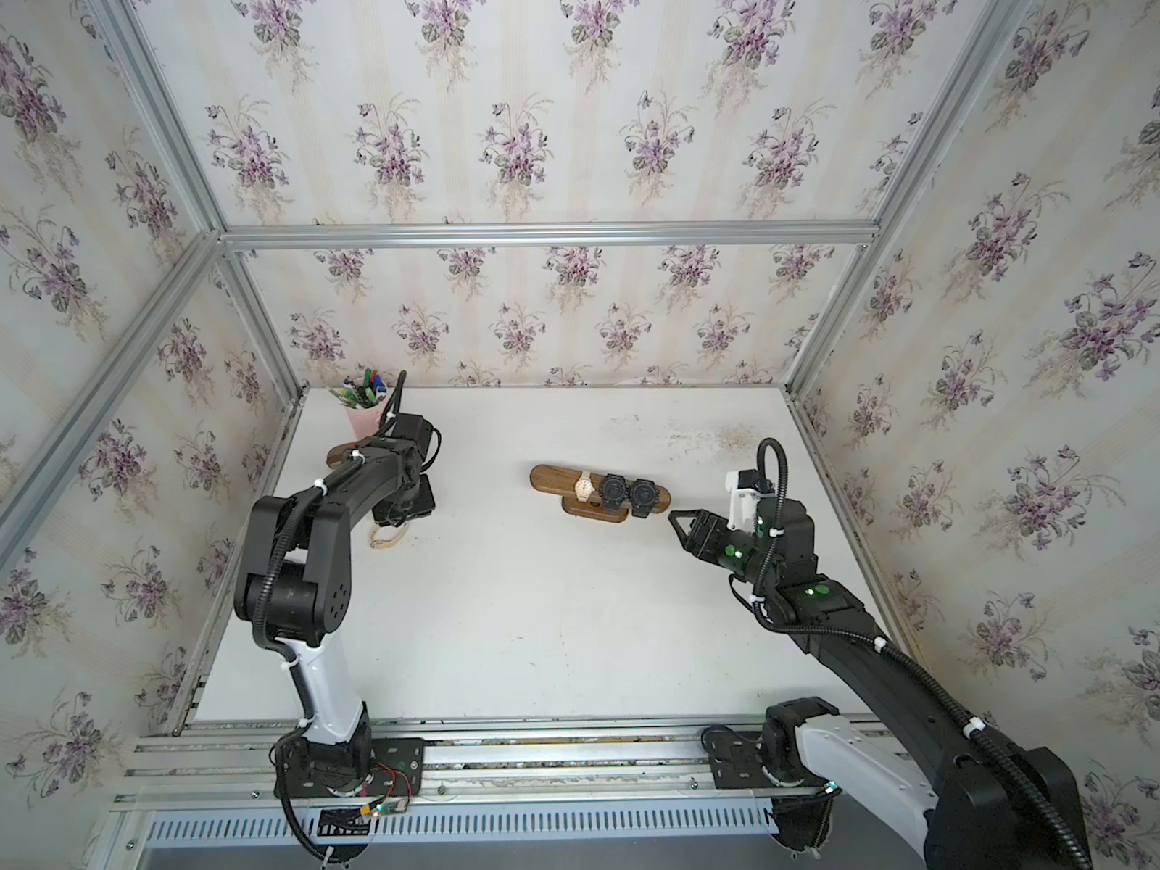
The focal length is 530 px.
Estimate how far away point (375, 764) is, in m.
0.73
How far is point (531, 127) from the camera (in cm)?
85.9
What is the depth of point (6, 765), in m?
0.58
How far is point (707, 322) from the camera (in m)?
1.14
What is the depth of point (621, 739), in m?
0.77
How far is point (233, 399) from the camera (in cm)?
102.6
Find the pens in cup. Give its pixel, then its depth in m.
(366, 394), 1.034 m
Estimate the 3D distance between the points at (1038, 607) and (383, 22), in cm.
120.4
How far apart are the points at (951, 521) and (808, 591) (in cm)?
42.1
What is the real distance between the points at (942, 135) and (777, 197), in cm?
23.8
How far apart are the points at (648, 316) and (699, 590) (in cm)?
56.6
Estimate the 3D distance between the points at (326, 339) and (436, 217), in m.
0.38
